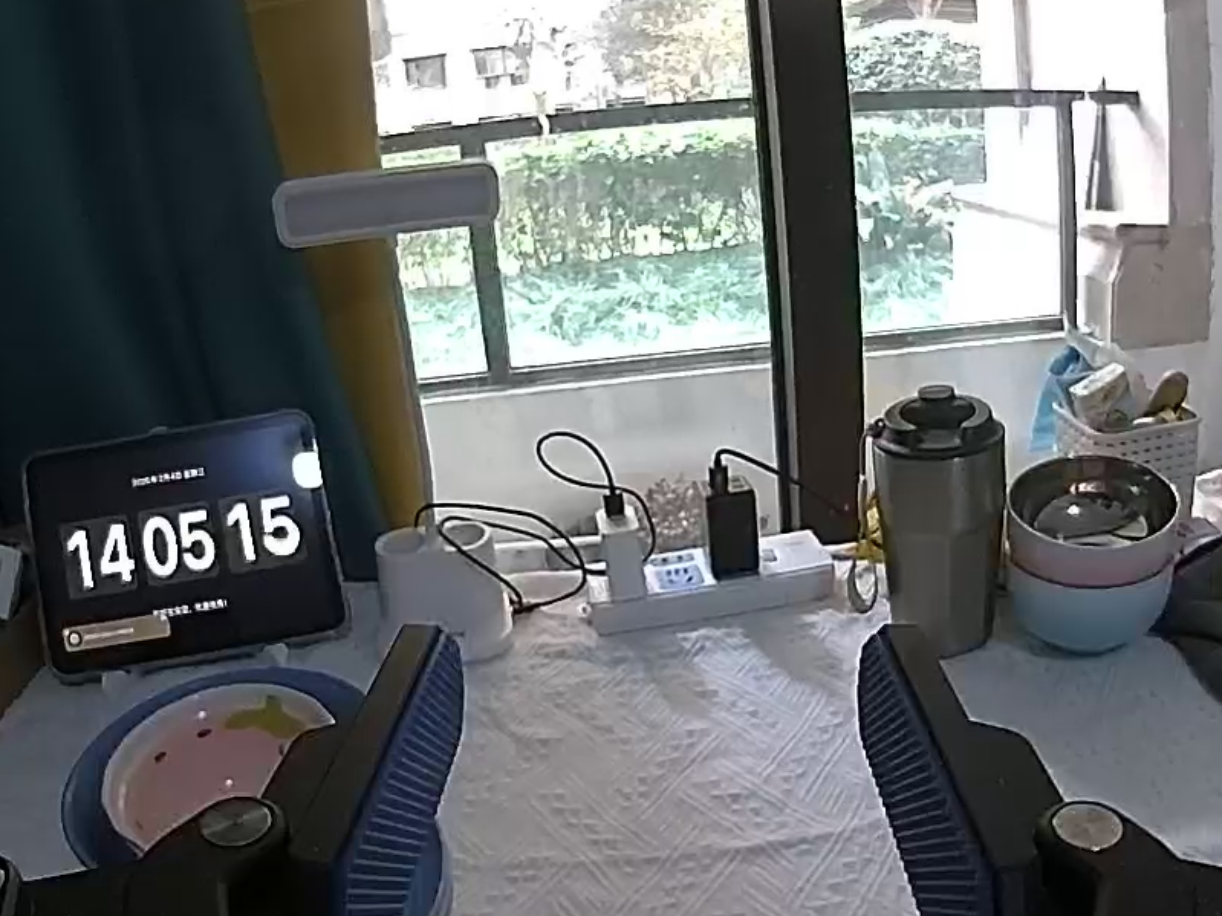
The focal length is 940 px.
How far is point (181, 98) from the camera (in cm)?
60.5
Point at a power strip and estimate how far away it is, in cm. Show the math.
Pixel: (794, 571)
Edges: (586, 603), (830, 562)
Apparent size = sqrt((830 - 586)**2 + (603 - 562)**2) = 247 px
Physical size ~ 18.8 cm
Depth = focal length * physical size / apparent size = 940 * 18.8 / 247 = 71.5 cm
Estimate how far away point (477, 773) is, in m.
0.528
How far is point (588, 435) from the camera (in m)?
2.260
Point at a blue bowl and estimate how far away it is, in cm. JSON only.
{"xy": [1074, 620], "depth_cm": 54.7}
